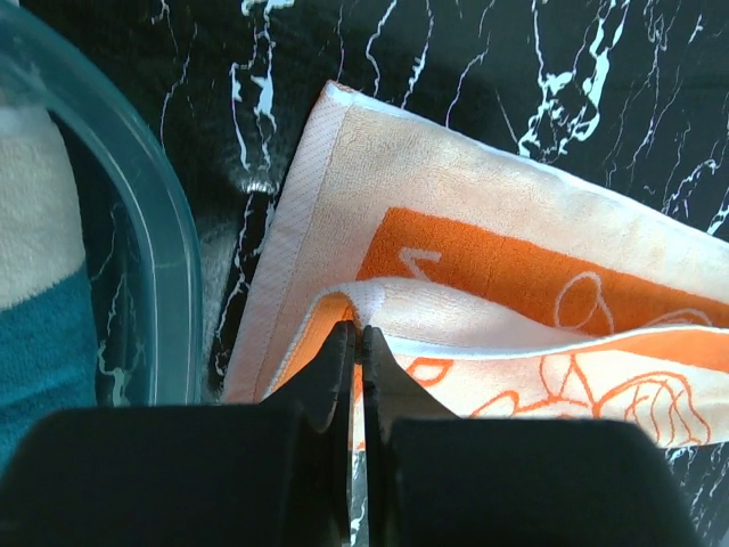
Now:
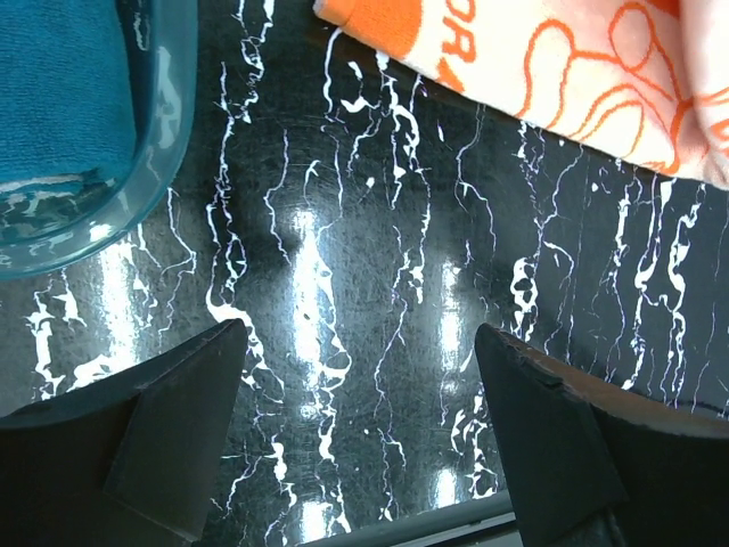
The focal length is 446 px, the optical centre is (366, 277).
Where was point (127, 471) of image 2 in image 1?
on the gripper
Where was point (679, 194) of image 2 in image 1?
hidden
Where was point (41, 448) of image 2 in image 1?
on the gripper
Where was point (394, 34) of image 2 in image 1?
hidden
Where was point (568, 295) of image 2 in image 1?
hidden
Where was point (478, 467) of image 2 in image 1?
out of view
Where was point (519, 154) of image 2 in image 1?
hidden
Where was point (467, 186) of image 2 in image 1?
hidden
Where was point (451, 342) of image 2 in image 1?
out of view
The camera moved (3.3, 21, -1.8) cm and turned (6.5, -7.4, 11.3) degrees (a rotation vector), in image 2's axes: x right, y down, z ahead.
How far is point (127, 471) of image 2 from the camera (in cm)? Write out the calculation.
Same point in image 1: it moves with the camera, so can't triangulate
Depth by eye: about 7.7 cm
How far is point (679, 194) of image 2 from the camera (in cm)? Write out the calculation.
Same point in image 1: hidden, so can't triangulate
Depth by eye: about 38.2 cm
